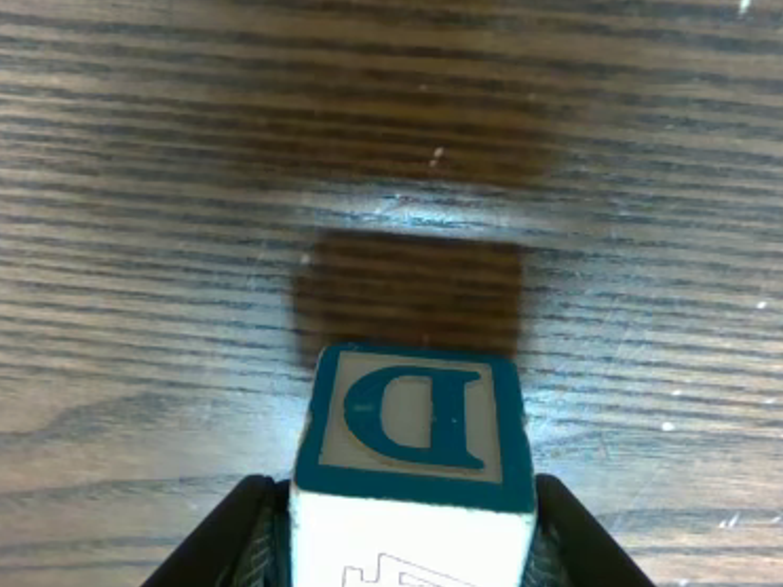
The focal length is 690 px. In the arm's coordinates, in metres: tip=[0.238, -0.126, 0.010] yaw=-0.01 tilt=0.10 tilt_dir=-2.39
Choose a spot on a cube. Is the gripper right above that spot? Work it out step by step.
Cube: at (412, 499)
Spot straight below the gripper: (379, 514)
Error right in the picture ≈ 0.005 m
Error up in the picture ≈ 0.014 m
Picture right, in the arm's axes = (cos(yaw), sin(yaw)) = (cos(-0.01), sin(-0.01)) = (1.000, -0.010)
Picture up, in the arm's axes = (-sin(yaw), cos(yaw)) = (0.010, 1.000)
Move = error right × picture right + error up × picture up = 0.005 × (1.000, -0.010) + 0.014 × (0.010, 1.000) = (0.005, 0.014) m
Target = tip + move = (0.238, -0.126) + (0.005, 0.014) = (0.243, -0.112) m
Distance to move = √(0.005² + 0.014²) = 0.015 m
Lined up (within 0.02 m)? 0.015 < 0.02, so yes
